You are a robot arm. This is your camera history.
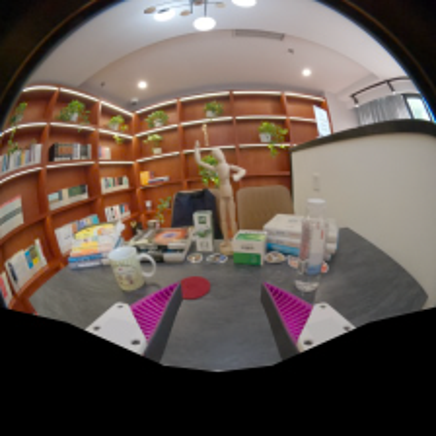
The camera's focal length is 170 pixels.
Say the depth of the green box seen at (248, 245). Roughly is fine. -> It's 46 cm away.
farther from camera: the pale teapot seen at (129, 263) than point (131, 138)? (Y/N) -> N
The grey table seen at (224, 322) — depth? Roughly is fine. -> Roughly 28 cm from the viewpoint.
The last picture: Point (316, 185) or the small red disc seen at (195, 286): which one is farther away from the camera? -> Point (316, 185) is more distant.
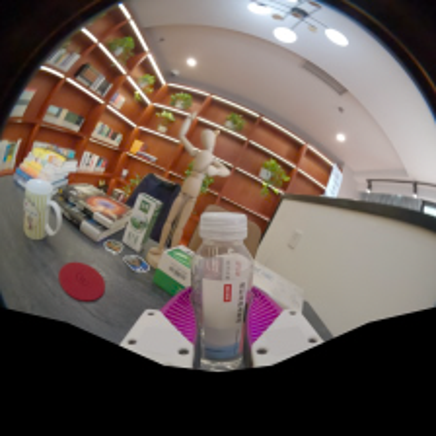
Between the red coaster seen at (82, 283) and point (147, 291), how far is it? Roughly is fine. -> 12 cm or so.
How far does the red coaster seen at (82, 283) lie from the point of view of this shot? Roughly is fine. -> About 18 cm from the camera.
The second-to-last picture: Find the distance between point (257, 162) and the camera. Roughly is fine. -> Close to 230 cm.
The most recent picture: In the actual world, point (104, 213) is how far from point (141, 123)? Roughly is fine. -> That's roughly 231 cm.
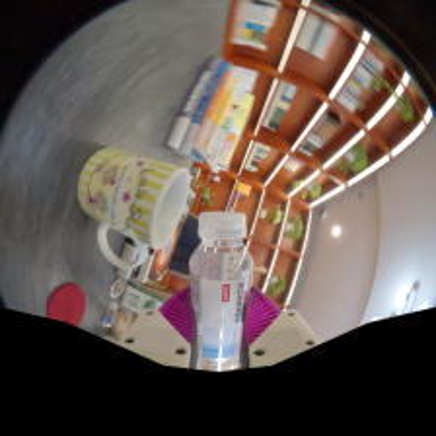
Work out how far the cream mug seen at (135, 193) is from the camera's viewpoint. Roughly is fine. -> It's about 11 cm away.
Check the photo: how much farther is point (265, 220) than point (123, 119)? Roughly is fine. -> I'd say 229 cm.
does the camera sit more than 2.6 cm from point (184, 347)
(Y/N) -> Y
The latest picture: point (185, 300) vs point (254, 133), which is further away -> point (254, 133)
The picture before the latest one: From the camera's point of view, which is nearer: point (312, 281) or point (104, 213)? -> Point (104, 213).
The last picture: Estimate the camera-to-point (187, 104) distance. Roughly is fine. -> Roughly 25 cm.
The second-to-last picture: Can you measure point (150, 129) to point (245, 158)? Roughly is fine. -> approx 143 cm
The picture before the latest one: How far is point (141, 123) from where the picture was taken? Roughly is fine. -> The camera is 202 cm from point (141, 123).
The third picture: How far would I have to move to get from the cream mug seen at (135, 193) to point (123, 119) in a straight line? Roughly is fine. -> About 10 cm, straight-line.
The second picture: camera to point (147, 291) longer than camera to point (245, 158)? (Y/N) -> N
